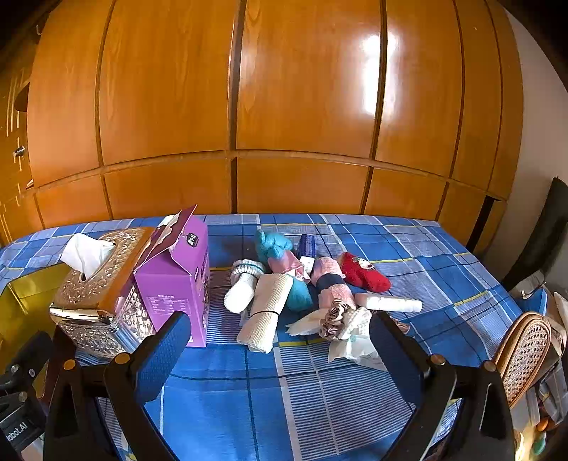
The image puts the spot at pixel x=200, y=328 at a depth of 22 cm.
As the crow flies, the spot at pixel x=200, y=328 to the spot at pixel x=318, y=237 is 34 cm.
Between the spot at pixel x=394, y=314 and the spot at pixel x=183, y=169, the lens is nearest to the spot at pixel x=394, y=314.
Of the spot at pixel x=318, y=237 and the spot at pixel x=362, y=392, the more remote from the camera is the spot at pixel x=318, y=237.
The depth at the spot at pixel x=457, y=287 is 36 cm.
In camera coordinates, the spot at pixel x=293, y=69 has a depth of 39 cm.
